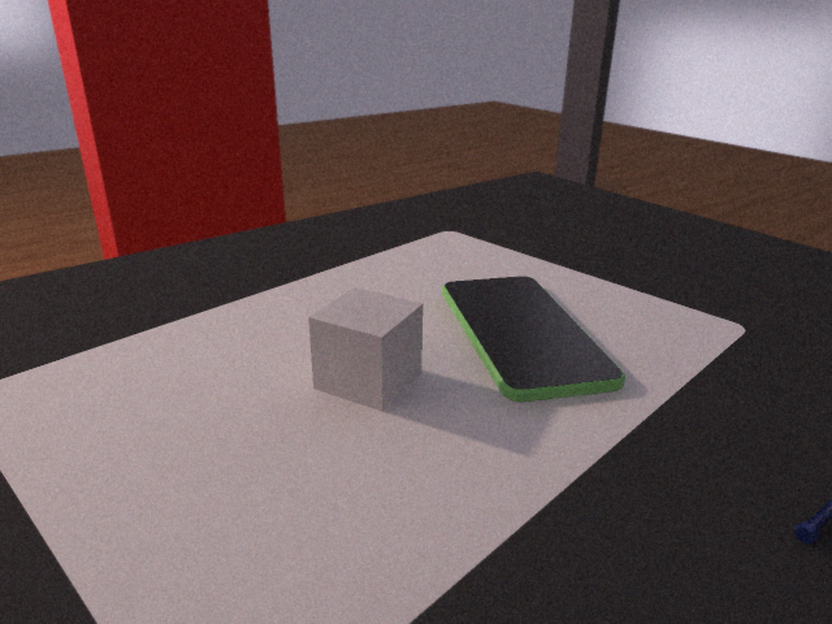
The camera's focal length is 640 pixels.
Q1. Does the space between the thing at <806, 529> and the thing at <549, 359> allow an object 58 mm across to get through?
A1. Yes.

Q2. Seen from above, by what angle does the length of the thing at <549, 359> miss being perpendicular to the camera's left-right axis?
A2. 13°.

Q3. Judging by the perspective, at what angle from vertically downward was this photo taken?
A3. 64°.

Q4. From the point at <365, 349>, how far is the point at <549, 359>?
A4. 117 mm.

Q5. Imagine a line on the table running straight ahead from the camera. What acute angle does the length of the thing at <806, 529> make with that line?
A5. 52°.

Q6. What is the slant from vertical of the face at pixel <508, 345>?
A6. 90°.

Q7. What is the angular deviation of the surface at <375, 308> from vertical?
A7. 90°.

